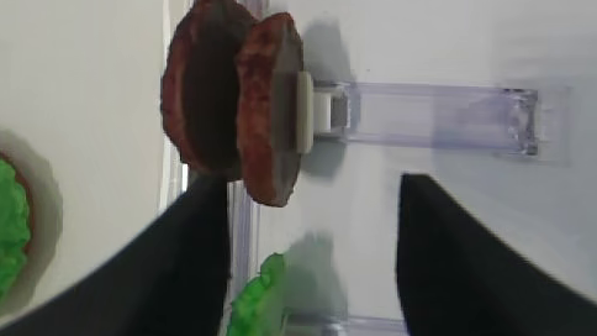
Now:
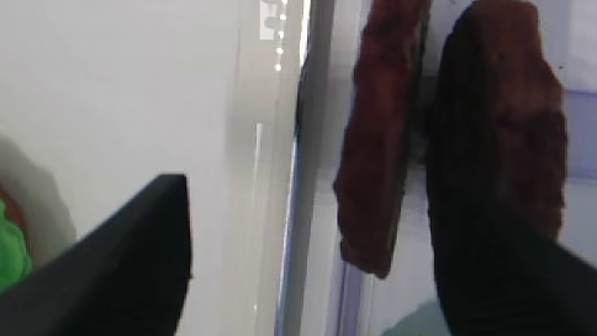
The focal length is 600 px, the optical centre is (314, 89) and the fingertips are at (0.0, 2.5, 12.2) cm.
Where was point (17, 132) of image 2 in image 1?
[29, 134]
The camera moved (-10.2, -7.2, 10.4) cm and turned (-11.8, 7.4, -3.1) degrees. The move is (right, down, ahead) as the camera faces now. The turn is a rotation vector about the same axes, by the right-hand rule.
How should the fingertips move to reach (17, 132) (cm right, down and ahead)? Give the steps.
Same point in image 1: (29, 134)
Lens distortion: small
Without the rotation = (29, 134) rotated by (11.8, -7.4, 3.1) degrees = (-75, -11)
Disparity in y = -11 - 132 = -143 px
Pixels from centre = -11 - 89 = -100 px
Depth = (focal length × move down - pixels from centre × move ahead) / disparity = (600 × (-7.2) - (-100) × 10.4) / (-143) = (-4320 - (-1040)) / (-143) = -3280 / (-143) = 22.9 cm
Right of the camera = (x - centre x) × depth / focal length = (17 - 314) × 22.9 / 600 = -11.3 cm
Down from the camera = (y - centre y) × depth / focal length = (132 - 89) × 22.9 / 600 = 1.6 cm
From the fingertips = (right, down, depth) - fingertips = (-11.3, 1.6, 22.9) - (0.0, 2.5, 12.2) = (-11.3, -0.9, 10.7) cm
Between the fingers? no
